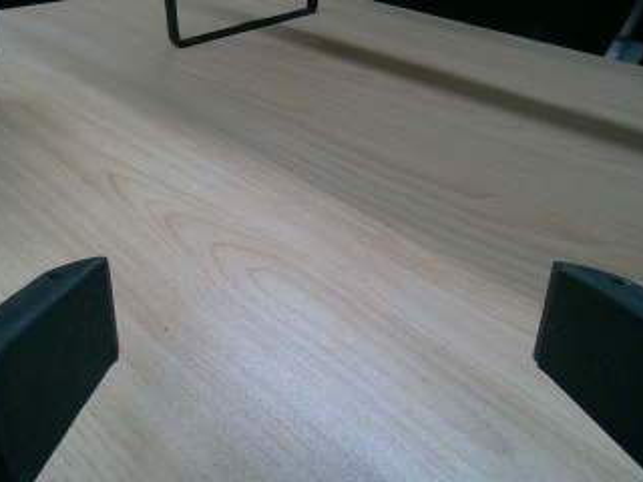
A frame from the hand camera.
> The spot at (537, 298): more than 60 centimetres from the lens or not?
A) No B) Yes
A
> The spot at (346, 290): more than 42 centimetres from the lens or not?
A) No B) Yes
A
> The spot at (276, 356): more than 9 centimetres from the lens or not?
A) Yes B) No
A
